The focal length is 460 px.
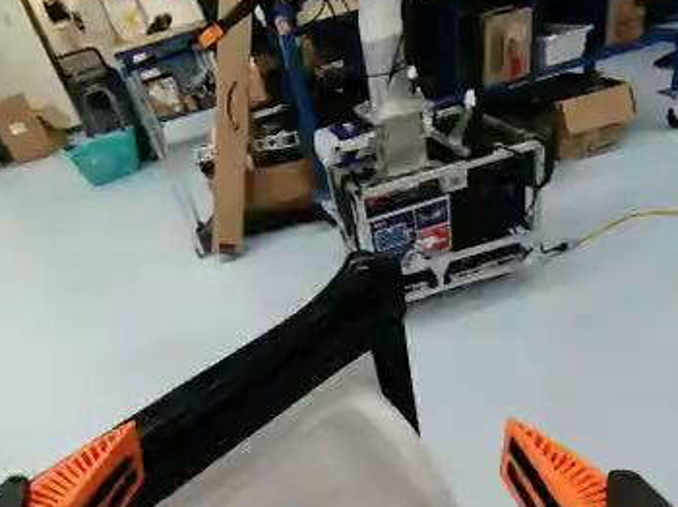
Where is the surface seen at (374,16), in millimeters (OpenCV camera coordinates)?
(93, -621, 1363)

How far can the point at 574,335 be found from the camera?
4.335ft

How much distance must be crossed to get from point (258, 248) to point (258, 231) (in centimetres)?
19.8

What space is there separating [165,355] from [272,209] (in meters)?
0.98

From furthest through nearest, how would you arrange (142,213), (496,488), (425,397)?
(142,213) > (425,397) > (496,488)

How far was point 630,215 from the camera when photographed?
1816 mm

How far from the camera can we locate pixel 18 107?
5.21m

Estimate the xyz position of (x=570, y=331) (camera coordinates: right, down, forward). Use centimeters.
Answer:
(66.6, 23.0, 133.8)

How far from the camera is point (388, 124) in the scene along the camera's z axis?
58.30 inches

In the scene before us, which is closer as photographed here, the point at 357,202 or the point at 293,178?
the point at 357,202

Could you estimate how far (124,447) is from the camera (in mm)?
158

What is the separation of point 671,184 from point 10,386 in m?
2.67

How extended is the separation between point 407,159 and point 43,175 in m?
4.55

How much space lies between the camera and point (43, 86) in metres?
5.97

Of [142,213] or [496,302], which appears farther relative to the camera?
[142,213]

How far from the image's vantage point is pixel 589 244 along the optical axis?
170.3 centimetres

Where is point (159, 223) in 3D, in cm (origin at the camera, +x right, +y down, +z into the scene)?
(-107.2, -17.0, 278.9)

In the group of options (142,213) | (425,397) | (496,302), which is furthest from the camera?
(142,213)

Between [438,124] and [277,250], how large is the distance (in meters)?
0.89

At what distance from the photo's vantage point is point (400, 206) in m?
1.40

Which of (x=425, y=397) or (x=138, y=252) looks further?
(x=138, y=252)

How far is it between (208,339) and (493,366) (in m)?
0.96

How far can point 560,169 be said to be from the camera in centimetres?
229.2
